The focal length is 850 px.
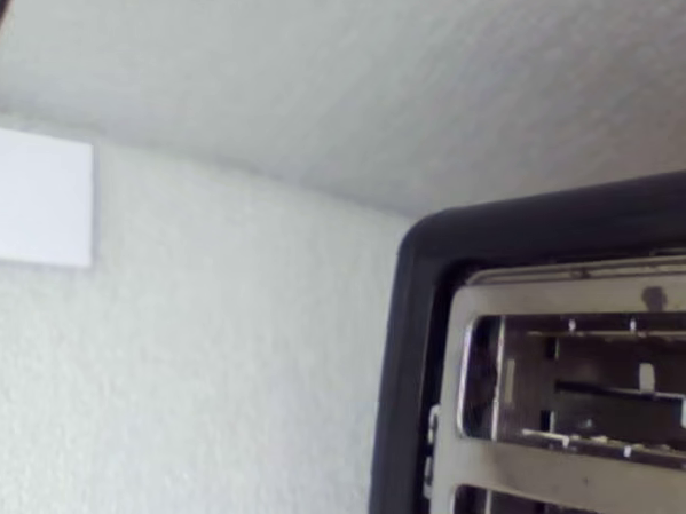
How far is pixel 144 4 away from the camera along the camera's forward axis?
1.399ft

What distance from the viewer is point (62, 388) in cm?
43.8

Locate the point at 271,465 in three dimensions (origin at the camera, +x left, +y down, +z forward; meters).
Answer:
(0.040, 0.114, 0.472)

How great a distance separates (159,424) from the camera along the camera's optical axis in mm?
453

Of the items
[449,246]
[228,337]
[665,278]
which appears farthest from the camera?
[228,337]

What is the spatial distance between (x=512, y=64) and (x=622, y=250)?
0.604 feet

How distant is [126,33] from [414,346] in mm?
206

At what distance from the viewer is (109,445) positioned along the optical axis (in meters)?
0.436

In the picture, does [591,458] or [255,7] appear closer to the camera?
[591,458]

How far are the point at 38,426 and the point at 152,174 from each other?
15.8cm

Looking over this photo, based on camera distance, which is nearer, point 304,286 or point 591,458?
point 591,458

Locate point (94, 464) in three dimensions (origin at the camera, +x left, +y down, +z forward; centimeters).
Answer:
(11.9, 10.0, 42.9)

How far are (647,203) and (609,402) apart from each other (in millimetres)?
130

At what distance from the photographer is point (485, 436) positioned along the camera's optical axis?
0.366 meters

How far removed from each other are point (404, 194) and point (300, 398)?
0.535ft

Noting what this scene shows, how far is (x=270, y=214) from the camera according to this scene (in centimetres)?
54.3

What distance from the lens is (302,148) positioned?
20.80 inches

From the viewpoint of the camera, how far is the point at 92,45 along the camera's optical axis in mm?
450

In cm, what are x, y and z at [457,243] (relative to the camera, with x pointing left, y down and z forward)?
(-5.2, -0.7, 38.9)

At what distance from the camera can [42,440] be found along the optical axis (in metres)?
0.424

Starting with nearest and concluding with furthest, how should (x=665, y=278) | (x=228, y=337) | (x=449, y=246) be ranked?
(x=665, y=278) < (x=449, y=246) < (x=228, y=337)

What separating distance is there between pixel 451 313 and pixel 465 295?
0.010 m

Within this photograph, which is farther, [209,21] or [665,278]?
[209,21]
